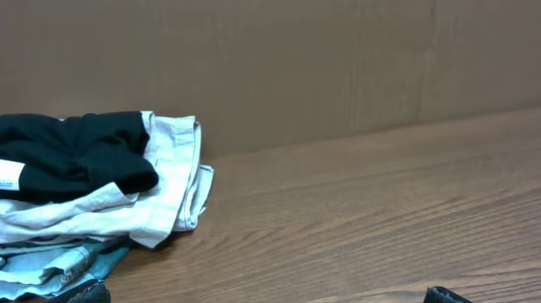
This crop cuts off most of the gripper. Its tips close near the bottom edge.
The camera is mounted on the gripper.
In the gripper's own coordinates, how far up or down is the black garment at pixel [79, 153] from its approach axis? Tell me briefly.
You'd move 2.9 inches down.
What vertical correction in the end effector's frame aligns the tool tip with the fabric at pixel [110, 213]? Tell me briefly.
It's 4.2 inches down in the gripper's frame.
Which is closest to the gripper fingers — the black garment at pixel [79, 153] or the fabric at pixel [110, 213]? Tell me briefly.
I'd say the fabric.
